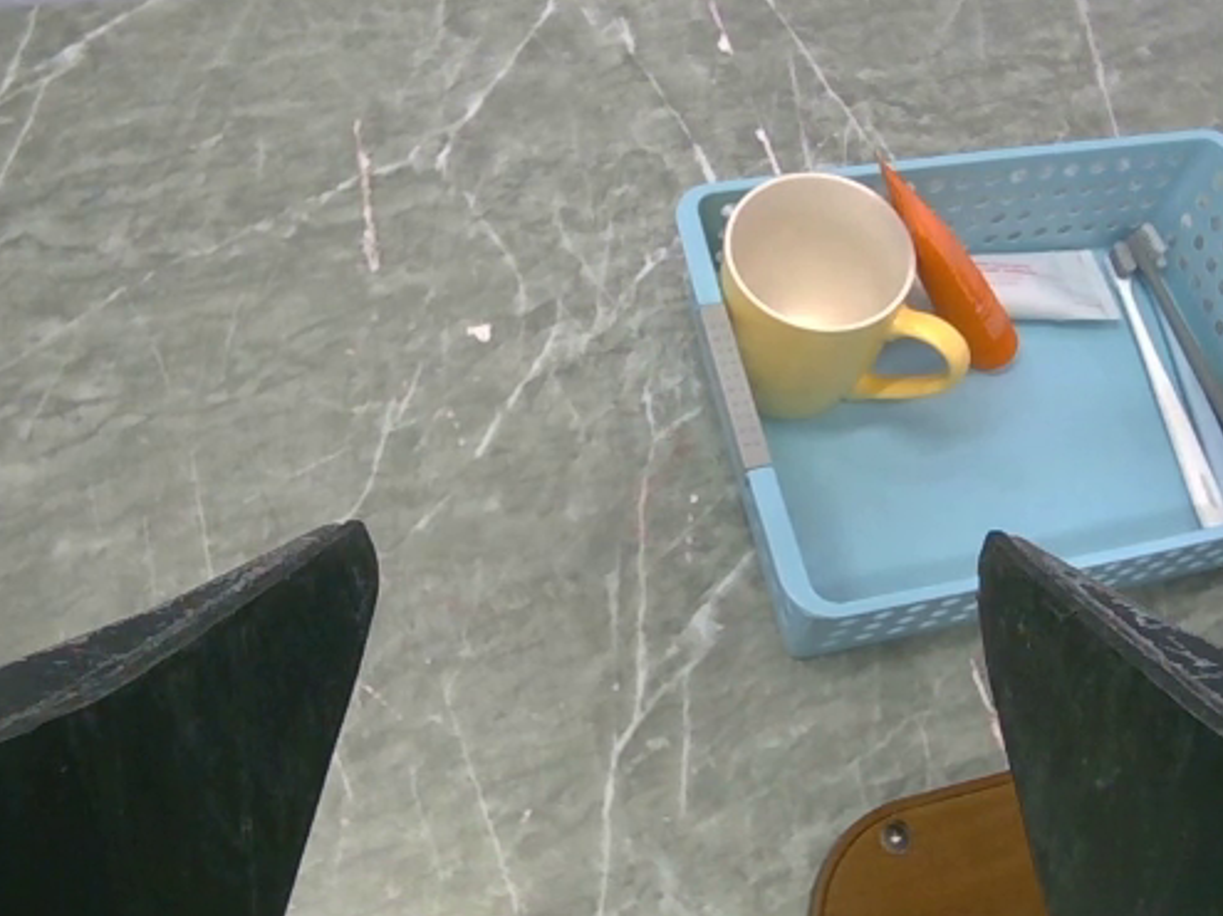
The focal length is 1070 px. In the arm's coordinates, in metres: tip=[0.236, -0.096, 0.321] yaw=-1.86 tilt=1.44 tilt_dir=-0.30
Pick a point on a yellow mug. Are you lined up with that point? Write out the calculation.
Yellow mug: at (815, 273)
Where the gripper would land if lowered straight down: (589, 890)
Offset right in the picture ≈ 0.076 m
Offset up in the picture ≈ 0.238 m
Picture right, in the arm's axes = (cos(yaw), sin(yaw)) = (cos(-1.86), sin(-1.86)) = (-0.285, -0.958)
Picture up, in the arm's axes = (-sin(yaw), cos(yaw)) = (0.958, -0.285)
Move = offset right × picture right + offset up × picture up = 0.076 × (-0.285, -0.958) + 0.238 × (0.958, -0.285) = (0.206, -0.141) m
New position = tip + move = (0.236, -0.096) + (0.206, -0.141) = (0.442, -0.237) m
Length of the move = √(0.206² + (-0.141)²) = 0.250 m
Lined up (within 0.02 m)? 0.250 ≥ 0.02, so no
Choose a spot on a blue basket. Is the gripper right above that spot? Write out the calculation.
Blue basket: at (1028, 454)
Where the gripper would land if lowered straight down: (589, 890)
Offset right in the picture ≈ 0.201 m
Offset up in the picture ≈ 0.206 m
Picture right, in the arm's axes = (cos(yaw), sin(yaw)) = (cos(-1.86), sin(-1.86)) = (-0.285, -0.958)
Picture up, in the arm's axes = (-sin(yaw), cos(yaw)) = (0.958, -0.285)
Move = offset right × picture right + offset up × picture up = 0.201 × (-0.285, -0.958) + 0.206 × (0.958, -0.285) = (0.140, -0.251) m
New position = tip + move = (0.236, -0.096) + (0.140, -0.251) = (0.376, -0.347) m
Length of the move = √(0.140² + (-0.251)²) = 0.287 m
Lined up (within 0.02 m)? 0.287 ≥ 0.02, so no
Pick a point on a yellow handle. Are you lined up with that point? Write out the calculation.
Yellow handle: at (917, 325)
Where the gripper would land if lowered straight down: (589, 890)
Offset right in the picture ≈ 0.116 m
Offset up in the picture ≈ 0.207 m
Picture right, in the arm's axes = (cos(yaw), sin(yaw)) = (cos(-1.86), sin(-1.86)) = (-0.285, -0.958)
Picture up, in the arm's axes = (-sin(yaw), cos(yaw)) = (0.958, -0.285)
Move = offset right × picture right + offset up × picture up = 0.116 × (-0.285, -0.958) + 0.207 × (0.958, -0.285) = (0.165, -0.170) m
New position = tip + move = (0.236, -0.096) + (0.165, -0.170) = (0.401, -0.266) m
Length of the move = √(0.165² + (-0.170)²) = 0.237 m
Lined up (within 0.02 m)? 0.237 ≥ 0.02, so no
